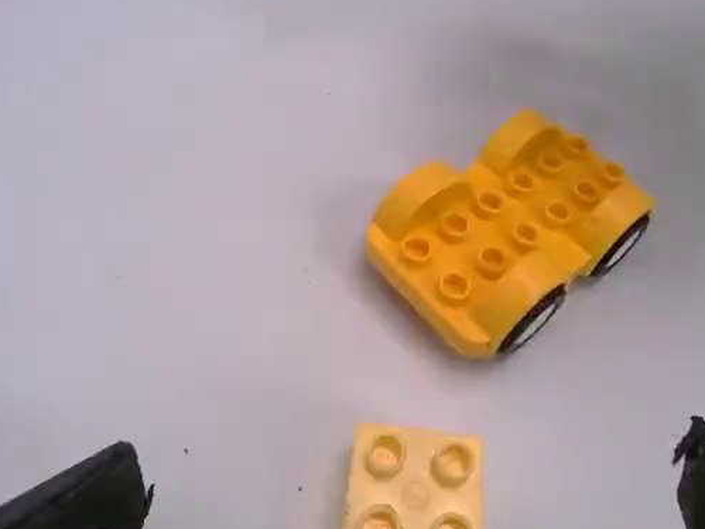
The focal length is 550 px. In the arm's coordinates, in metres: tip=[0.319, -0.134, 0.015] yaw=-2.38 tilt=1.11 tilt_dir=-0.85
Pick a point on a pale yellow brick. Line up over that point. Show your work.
Pale yellow brick: pixel (413, 498)
Going straight down, the gripper lands at: (400, 519)
Offset right in the image ≈ 0.003 m
Offset up in the image ≈ 0.005 m
Image right, in the arm's axes = (cos(yaw), sin(yaw)) = (cos(-2.38), sin(-2.38)) = (-0.724, -0.690)
Image up, in the arm's axes = (-sin(yaw), cos(yaw)) = (0.690, -0.724)
Move = offset right · image right + offset up · image up = 0.003 · (-0.724, -0.690) + 0.005 · (0.690, -0.724) = (0.001, -0.006) m
New position = tip + move = (0.319, -0.134) + (0.001, -0.006) = (0.320, -0.140) m
Distance to move = √(0.001² + (-0.006)²) = 0.006 m
Lined up already (within 0.02 m)? 0.006 < 0.02, so yes
